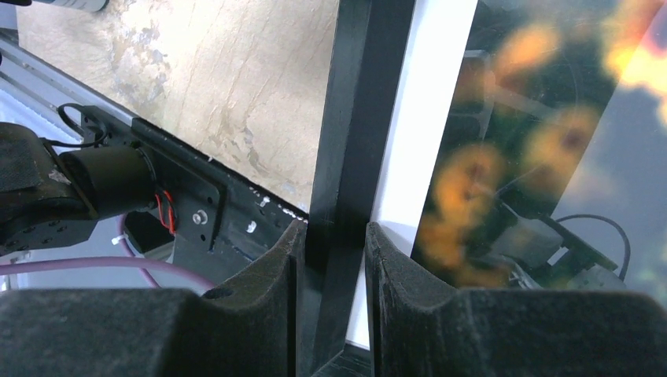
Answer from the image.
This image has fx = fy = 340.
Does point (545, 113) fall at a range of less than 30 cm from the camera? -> yes
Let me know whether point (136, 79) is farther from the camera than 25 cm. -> yes
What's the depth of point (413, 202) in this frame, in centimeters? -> 14.4
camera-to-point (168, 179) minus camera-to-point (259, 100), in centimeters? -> 5.6
